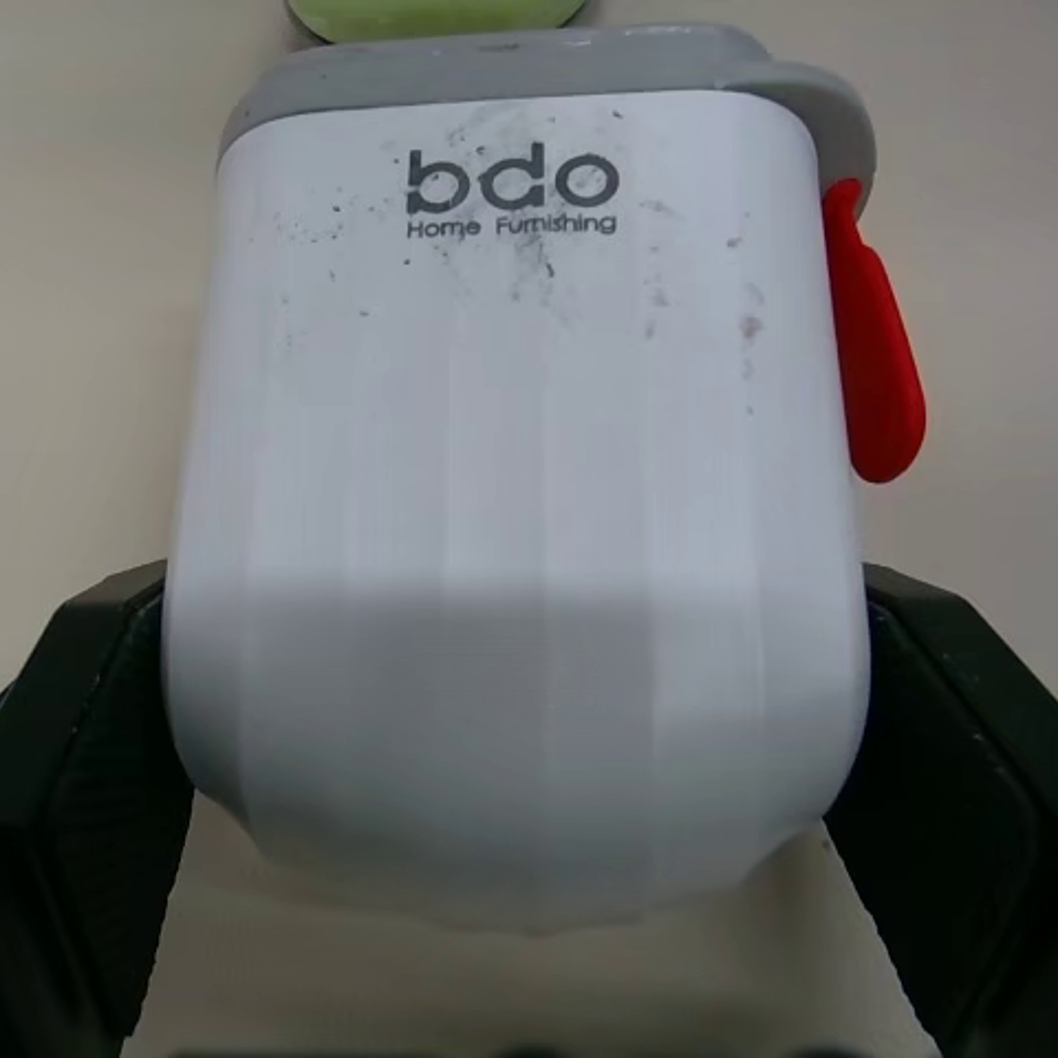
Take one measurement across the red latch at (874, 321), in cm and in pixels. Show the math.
Actual size ≈ 3.2 cm
Opposite edges: (857, 180), (894, 478)
Size in the image = sqrt((894 - 857)^2 + (478 - 180)^2) = 300 px
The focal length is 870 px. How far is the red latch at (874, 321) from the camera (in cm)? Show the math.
Depth = focal length * actual size / size in the image = 870 * 3.2 / 300 = 9.3 cm
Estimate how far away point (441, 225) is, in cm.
8.0
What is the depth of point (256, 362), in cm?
7.7
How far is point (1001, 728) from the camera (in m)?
0.06
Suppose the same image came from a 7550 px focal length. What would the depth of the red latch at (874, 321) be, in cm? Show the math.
Depth = focal length * actual size / size in the image = 7550 * 3.2 / 300 = 80.5 cm
